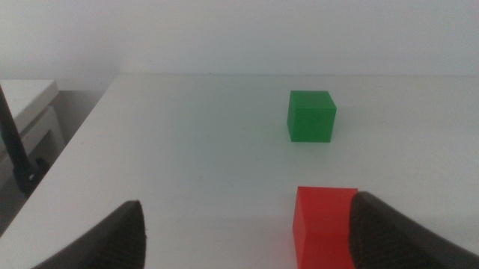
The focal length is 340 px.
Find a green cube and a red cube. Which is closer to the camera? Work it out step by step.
Green cube: pixel (312, 115), depth ≈ 43.4 cm
Red cube: pixel (322, 225), depth ≈ 24.7 cm
Comparison: 24.7 < 43.4
Closer to the camera: red cube
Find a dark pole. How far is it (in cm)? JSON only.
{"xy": [15, 142], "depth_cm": 44.2}
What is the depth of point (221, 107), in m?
0.533
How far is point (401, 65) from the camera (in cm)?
62.5
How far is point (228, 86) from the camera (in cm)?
60.4
